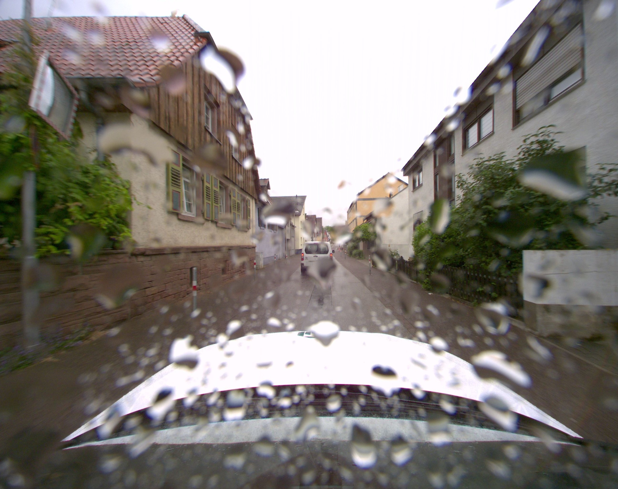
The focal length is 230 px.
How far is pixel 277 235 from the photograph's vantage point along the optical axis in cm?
2252

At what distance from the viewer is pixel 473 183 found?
182 inches

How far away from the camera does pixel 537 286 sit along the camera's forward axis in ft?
12.2

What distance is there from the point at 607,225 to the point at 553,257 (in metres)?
1.37

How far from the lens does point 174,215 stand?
570cm

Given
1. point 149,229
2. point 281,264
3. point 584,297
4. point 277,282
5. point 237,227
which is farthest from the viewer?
point 281,264

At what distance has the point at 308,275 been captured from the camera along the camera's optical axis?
12.0 m

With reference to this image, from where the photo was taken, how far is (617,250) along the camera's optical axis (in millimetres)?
3594

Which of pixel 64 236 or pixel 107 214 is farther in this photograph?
pixel 107 214

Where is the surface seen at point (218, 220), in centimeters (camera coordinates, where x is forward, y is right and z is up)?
(814, -332, 79)

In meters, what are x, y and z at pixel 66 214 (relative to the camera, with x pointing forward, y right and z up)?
(3.22, -3.44, 0.39)

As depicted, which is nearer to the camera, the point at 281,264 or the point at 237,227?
the point at 237,227

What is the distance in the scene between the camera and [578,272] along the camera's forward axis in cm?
365

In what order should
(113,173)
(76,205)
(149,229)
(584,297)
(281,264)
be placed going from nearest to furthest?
(76,205) < (584,297) < (113,173) < (149,229) < (281,264)

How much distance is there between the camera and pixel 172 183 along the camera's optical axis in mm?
5652

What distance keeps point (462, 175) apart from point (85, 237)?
7.38 meters

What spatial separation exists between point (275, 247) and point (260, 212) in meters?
6.61

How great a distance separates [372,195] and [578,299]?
35665 millimetres

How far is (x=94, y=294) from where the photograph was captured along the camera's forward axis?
3718mm

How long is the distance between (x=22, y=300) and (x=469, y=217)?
23.0 feet

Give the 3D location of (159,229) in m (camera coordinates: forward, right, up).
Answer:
(5.16, -3.44, 0.31)

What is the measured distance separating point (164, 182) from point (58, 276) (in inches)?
109

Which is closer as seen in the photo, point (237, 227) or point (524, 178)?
point (524, 178)
